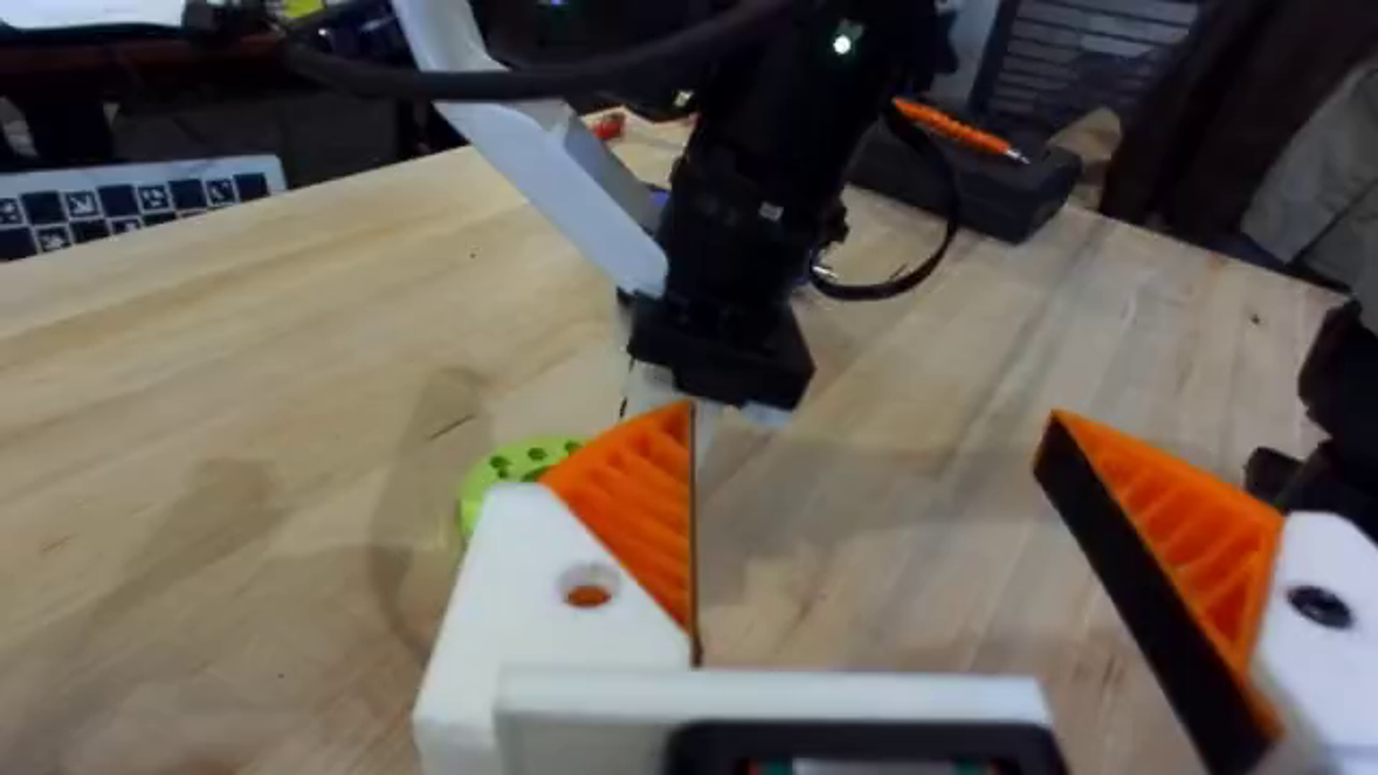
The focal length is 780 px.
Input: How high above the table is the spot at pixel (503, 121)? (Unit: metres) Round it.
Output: 0.21
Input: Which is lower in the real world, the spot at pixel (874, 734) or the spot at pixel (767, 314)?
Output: spot at pixel (767, 314)
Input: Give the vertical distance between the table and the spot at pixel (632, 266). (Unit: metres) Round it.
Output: 0.16
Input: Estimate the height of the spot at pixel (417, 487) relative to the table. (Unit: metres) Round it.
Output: 0.00
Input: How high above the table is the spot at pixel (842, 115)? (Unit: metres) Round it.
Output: 0.22
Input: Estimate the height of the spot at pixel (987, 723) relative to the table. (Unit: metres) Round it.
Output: 0.23
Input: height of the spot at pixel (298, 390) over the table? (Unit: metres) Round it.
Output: 0.00
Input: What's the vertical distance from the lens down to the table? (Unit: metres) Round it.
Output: 0.29
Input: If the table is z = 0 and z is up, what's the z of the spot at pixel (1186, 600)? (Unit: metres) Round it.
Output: 0.22
